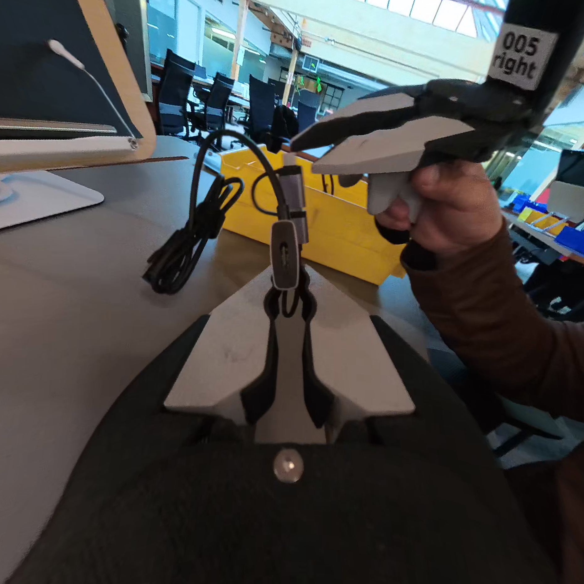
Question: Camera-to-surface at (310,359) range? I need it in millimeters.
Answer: 77

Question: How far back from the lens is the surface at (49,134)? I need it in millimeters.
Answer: 226

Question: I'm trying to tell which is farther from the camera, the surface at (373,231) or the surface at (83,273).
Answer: surface at (373,231)

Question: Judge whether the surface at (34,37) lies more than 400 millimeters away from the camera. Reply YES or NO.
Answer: NO.

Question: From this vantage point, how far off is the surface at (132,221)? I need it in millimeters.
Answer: 328

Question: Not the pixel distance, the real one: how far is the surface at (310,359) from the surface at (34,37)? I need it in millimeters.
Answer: 370

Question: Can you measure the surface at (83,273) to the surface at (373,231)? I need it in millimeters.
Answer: 324

